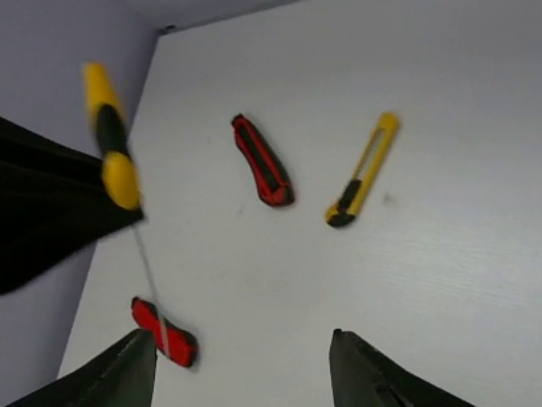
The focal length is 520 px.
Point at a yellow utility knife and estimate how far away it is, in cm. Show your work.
Location: (343, 211)
Endpoints: (334, 227), (397, 117)
Size in pixels = √((397 - 334)² + (227 - 117)²) = 127 px
True size ≈ 12.7 cm
Depth = focal length × true size / size in pixels = 520 × 12.7 / 127 = 52.0 cm
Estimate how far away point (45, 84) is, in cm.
76.5
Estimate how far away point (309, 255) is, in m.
0.56
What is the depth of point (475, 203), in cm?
45.6
